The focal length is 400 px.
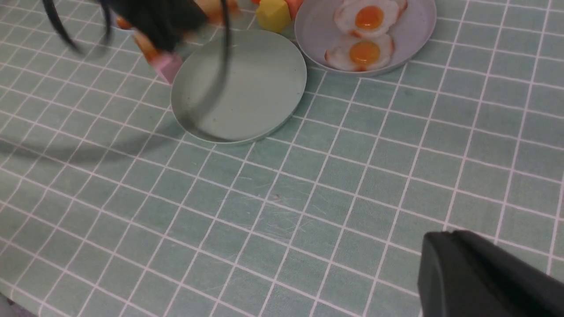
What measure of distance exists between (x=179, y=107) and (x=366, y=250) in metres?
0.317

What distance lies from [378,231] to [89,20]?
24.51 inches

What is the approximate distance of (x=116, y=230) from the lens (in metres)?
0.496

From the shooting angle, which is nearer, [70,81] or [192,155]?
[192,155]

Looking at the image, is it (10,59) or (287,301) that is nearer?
(287,301)

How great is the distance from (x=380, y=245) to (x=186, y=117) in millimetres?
308

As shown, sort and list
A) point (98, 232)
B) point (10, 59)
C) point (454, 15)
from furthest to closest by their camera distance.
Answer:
point (10, 59), point (454, 15), point (98, 232)

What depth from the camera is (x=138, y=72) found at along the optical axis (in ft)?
2.037

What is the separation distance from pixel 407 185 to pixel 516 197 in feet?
0.353

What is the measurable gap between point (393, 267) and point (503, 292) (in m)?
0.337

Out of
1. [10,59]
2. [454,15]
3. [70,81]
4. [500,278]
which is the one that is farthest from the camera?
[10,59]

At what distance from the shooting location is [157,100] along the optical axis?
0.585 metres

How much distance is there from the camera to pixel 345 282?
1.346ft

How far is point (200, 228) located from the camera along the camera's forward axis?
473 mm

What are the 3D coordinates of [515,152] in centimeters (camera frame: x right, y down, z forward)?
(24.5, -1.4, 43.7)

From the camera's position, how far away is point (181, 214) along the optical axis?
1.600 ft

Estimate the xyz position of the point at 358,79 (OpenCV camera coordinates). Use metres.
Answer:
(0.090, -0.115, 0.528)

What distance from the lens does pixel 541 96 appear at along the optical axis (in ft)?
1.518

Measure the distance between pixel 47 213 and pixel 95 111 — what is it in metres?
0.165

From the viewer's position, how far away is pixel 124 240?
487mm

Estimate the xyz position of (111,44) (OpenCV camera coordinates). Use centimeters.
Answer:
(-29.6, -20.2, 66.6)

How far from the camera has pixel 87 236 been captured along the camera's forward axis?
500 mm

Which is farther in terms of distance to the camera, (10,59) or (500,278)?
(10,59)
